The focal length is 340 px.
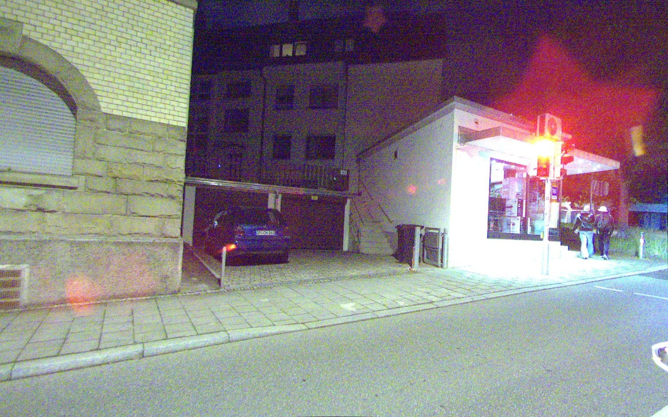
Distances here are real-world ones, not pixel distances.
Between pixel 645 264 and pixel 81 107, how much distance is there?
1405cm

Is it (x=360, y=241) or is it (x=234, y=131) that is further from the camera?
(x=234, y=131)

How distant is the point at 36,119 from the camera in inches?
192

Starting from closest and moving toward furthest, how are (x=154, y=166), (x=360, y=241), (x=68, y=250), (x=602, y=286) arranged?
(x=68, y=250), (x=154, y=166), (x=602, y=286), (x=360, y=241)

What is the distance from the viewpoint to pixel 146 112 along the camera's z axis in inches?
213

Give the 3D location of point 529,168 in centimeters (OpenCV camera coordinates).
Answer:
(522, -112, 928)

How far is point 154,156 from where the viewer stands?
541 cm

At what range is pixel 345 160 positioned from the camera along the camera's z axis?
57.8ft

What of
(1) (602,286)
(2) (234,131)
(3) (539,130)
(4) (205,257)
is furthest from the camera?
(2) (234,131)

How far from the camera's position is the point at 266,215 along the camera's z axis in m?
8.20

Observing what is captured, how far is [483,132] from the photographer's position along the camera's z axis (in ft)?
27.4

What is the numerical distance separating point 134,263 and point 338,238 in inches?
357

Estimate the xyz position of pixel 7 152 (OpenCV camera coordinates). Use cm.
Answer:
(-454, -77, 472)

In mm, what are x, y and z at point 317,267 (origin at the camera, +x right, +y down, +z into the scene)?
(-451, 1279, 8048)

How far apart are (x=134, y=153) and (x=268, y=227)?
3.53 m

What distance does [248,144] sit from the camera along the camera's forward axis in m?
19.1

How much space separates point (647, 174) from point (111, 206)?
4808 centimetres

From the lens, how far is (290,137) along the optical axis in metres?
18.9

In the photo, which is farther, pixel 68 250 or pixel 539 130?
pixel 539 130

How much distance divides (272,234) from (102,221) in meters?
3.69

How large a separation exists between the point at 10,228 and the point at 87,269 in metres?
1.03

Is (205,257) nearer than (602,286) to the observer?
No

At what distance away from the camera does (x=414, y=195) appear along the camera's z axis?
10778 millimetres
